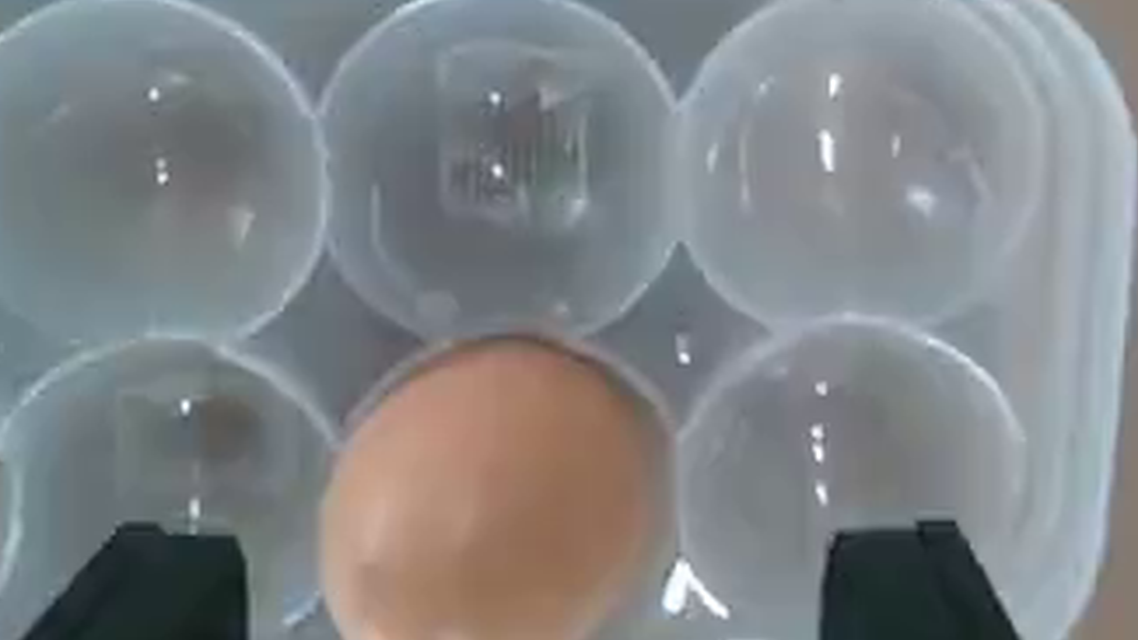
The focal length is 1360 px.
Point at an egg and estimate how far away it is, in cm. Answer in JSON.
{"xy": [491, 515], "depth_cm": 17.0}
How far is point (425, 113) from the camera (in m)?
0.186
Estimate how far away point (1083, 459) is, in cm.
18.2
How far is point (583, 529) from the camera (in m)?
0.174
